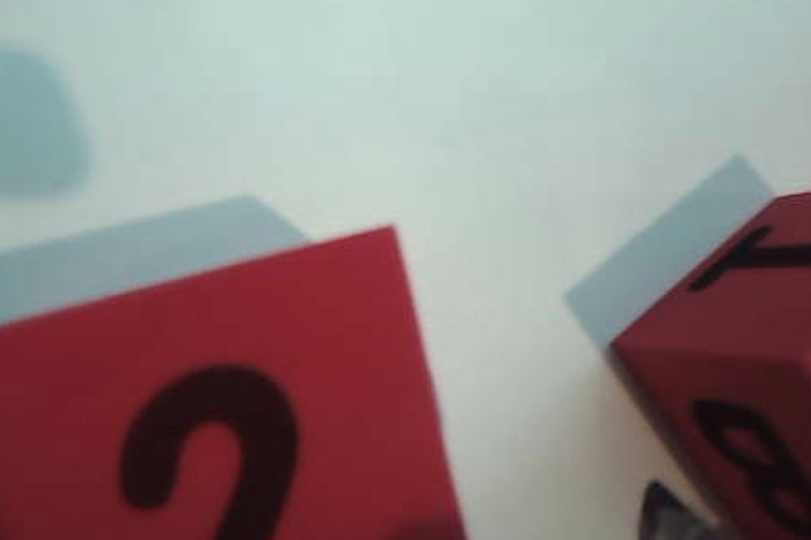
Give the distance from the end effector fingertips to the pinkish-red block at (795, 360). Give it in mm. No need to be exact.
roughly 70 millimetres
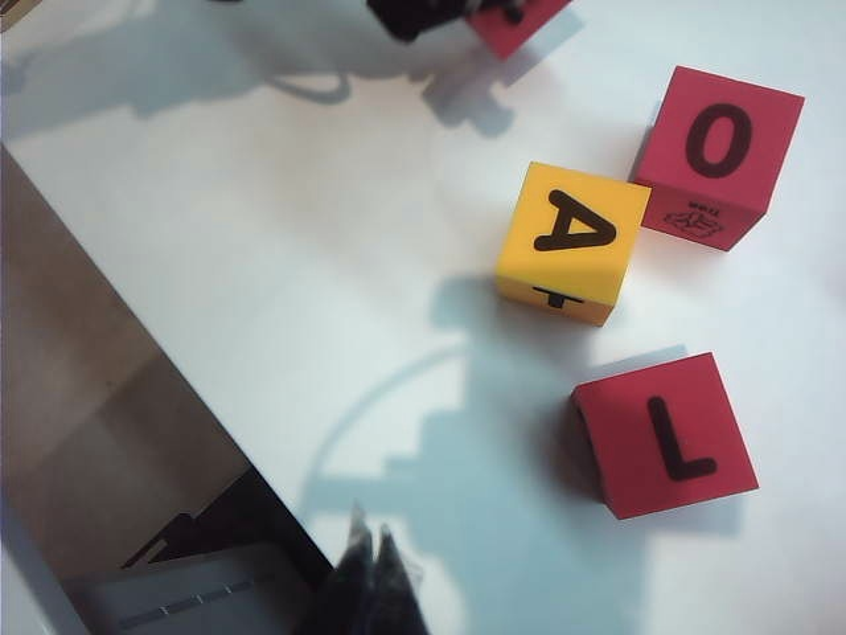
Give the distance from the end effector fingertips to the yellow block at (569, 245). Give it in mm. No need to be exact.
roughly 171 millimetres
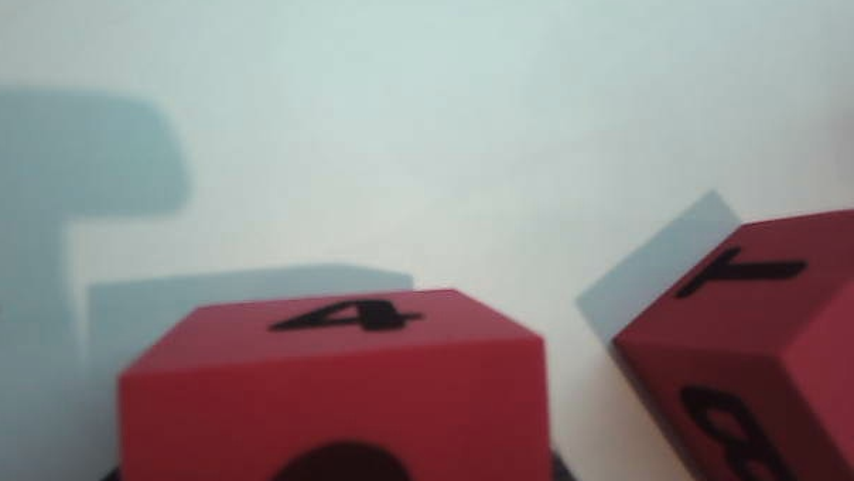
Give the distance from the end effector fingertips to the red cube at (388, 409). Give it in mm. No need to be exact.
roughly 23 millimetres
